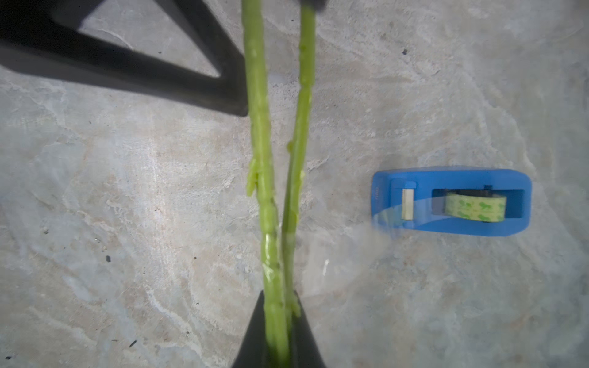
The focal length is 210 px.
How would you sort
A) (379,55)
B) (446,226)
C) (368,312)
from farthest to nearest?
(368,312), (379,55), (446,226)

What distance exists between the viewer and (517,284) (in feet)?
0.756

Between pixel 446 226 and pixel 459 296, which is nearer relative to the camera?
pixel 446 226

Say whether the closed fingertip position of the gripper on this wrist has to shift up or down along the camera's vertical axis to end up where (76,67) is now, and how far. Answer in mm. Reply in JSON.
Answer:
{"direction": "up", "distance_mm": 81}

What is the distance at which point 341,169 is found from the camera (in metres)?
0.214

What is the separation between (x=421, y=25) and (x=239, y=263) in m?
0.293

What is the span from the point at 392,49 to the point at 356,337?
11.32 inches

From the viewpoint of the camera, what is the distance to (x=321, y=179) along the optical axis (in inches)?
8.43

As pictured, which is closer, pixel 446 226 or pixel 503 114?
pixel 446 226

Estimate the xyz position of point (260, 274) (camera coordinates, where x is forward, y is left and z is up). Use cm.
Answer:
(22.0, 2.3, -9.0)

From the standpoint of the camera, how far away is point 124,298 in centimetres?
21.7

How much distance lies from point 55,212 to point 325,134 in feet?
0.929

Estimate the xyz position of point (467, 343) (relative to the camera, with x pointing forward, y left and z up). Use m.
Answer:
(0.233, -0.211, -0.168)

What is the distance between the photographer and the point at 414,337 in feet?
0.757

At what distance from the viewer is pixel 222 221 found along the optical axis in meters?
0.215

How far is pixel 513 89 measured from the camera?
0.700 ft

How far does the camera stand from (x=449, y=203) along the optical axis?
18.0cm

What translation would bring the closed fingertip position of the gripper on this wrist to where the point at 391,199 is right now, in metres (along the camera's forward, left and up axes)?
(0.093, -0.100, 0.037)

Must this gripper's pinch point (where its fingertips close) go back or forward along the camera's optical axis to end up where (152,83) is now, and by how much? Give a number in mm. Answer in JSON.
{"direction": "back", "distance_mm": 30}

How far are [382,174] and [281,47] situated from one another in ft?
0.503

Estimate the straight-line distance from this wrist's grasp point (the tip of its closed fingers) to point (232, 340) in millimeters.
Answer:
177

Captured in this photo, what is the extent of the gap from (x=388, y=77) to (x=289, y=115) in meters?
0.107

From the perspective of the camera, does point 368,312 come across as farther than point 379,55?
Yes

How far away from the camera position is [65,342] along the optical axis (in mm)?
218

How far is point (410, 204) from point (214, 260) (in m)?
0.195

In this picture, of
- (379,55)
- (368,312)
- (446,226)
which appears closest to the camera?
(446,226)

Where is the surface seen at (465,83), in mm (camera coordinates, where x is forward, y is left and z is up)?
(211, -189, 97)
